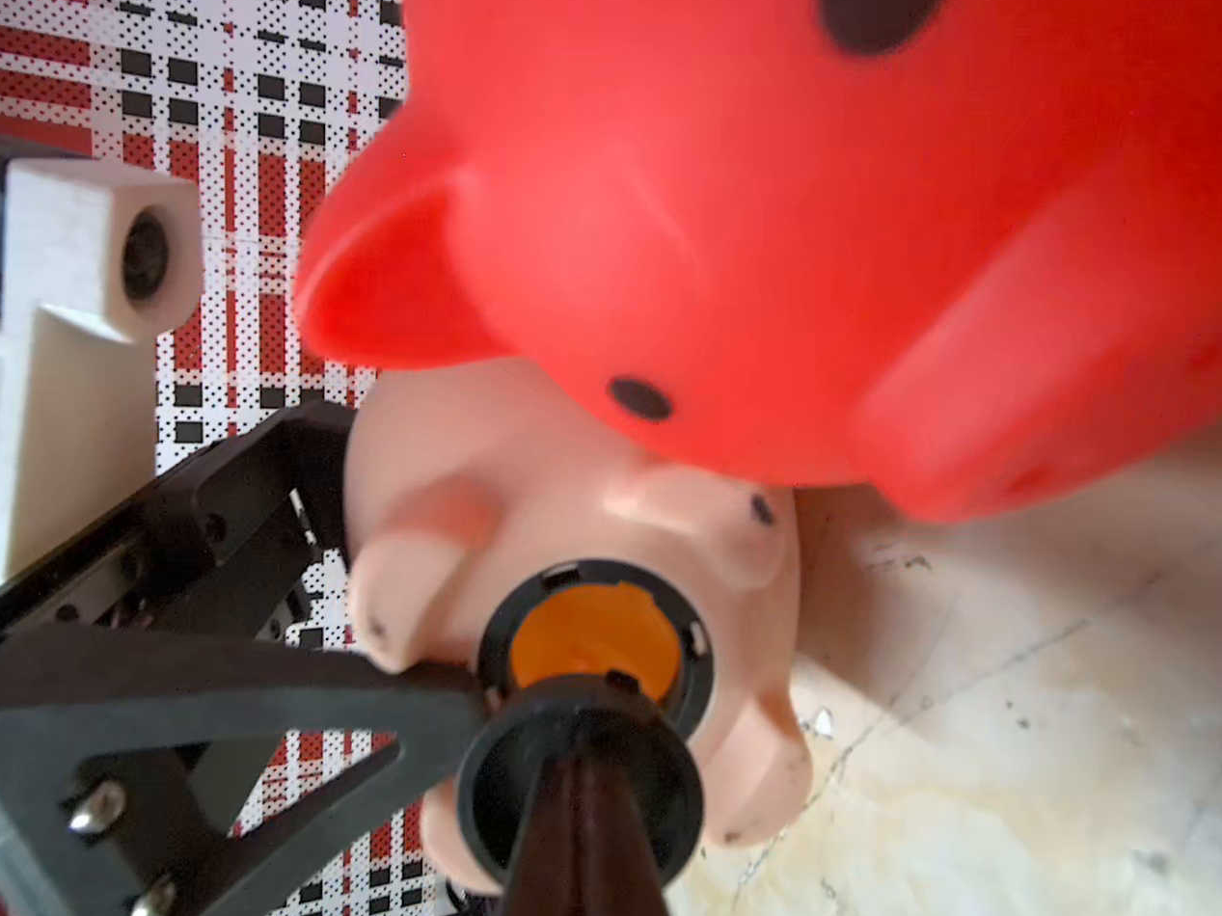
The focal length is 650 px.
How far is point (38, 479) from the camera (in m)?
0.14
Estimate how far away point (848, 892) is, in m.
0.15
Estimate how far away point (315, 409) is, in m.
0.21
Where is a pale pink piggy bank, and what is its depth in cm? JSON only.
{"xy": [545, 551], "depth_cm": 11.5}
